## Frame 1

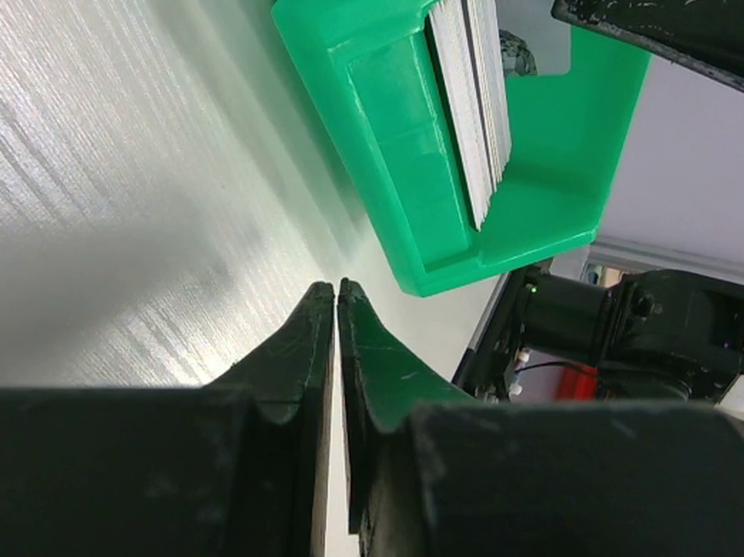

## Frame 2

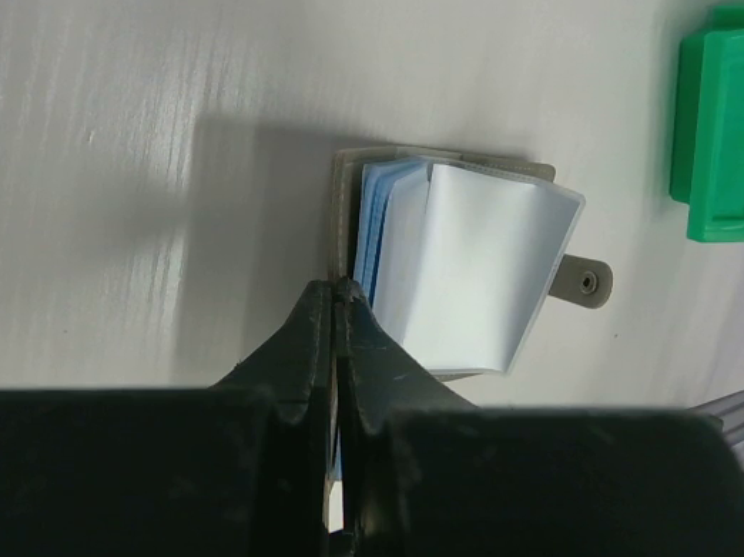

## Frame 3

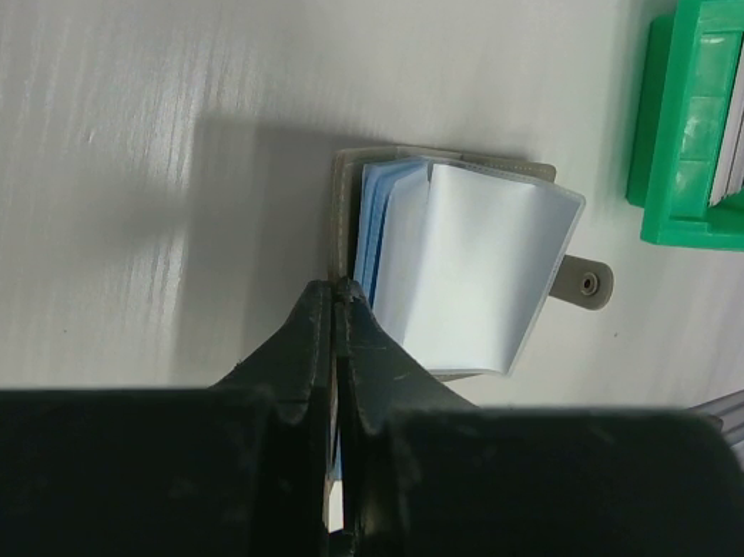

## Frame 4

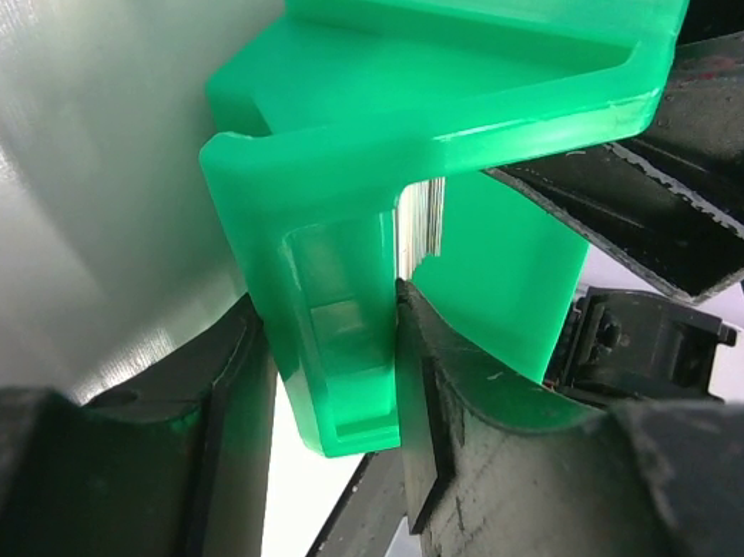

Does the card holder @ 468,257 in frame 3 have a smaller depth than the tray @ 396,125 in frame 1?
Nope
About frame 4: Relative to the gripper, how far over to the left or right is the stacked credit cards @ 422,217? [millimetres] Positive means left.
-26
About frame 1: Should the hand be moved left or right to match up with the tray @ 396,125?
right
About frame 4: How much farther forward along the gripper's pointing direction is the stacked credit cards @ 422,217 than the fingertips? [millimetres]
27
